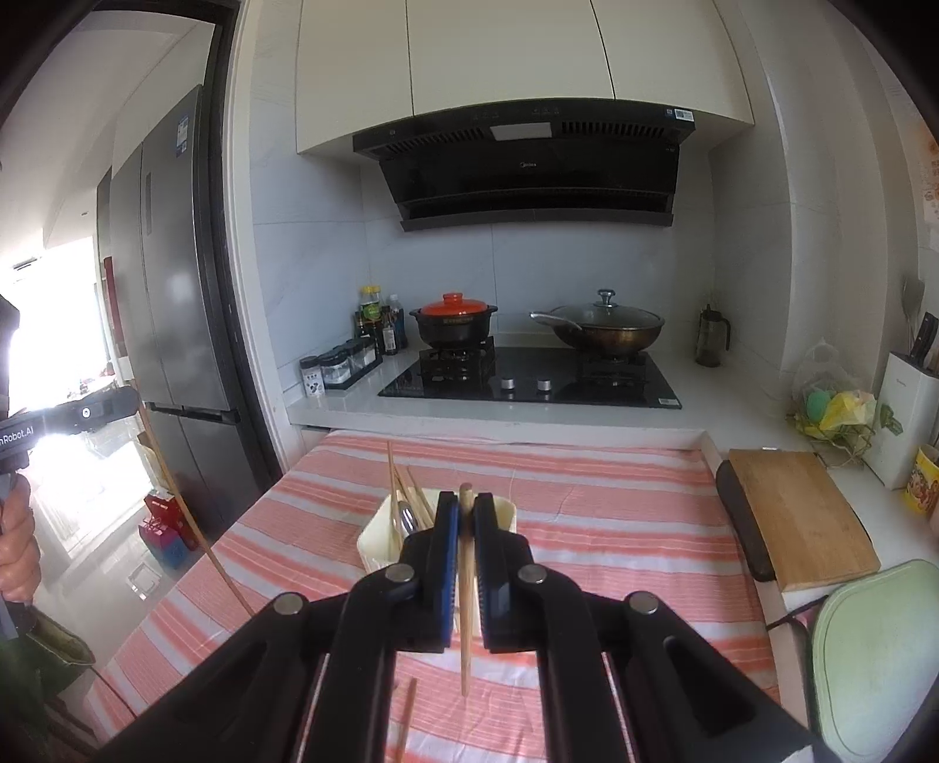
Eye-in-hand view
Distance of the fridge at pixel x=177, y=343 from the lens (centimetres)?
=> 88.2 cm
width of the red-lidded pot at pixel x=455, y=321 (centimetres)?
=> 21.0 cm
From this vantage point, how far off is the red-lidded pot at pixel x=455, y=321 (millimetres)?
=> 933 mm
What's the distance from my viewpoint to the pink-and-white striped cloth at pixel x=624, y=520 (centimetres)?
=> 51.1 cm
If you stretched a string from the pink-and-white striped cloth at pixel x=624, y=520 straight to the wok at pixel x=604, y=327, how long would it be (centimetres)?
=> 45.3 cm
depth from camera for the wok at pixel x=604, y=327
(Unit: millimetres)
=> 773 mm
